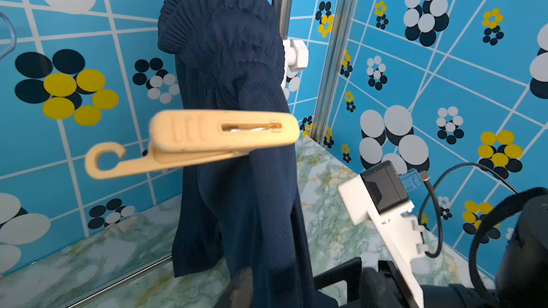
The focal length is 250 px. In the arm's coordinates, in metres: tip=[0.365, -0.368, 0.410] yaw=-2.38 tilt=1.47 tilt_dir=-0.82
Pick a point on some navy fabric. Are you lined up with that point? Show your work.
Navy fabric: pixel (230, 55)
Going straight down, the gripper lands: below the picture
Offset right in the picture: about -0.059 m
Offset up in the picture: about 0.138 m
Picture right, in the arm's axes = (cos(yaw), sin(yaw)) = (cos(-2.38), sin(-2.38)) = (-0.724, -0.690)
Picture up, in the arm's axes = (-sin(yaw), cos(yaw)) = (0.690, -0.724)
Move = offset right * picture right + offset up * picture up = -0.059 * (-0.724, -0.690) + 0.138 * (0.690, -0.724) = (0.138, -0.059) m
Goal = tip + move = (0.365, -0.368) + (0.138, -0.059) = (0.503, -0.427) m
Length of the move = sqrt(0.138^2 + (-0.059)^2) = 0.150 m
Lined up (within 0.02 m)? 0.150 >= 0.02, so no
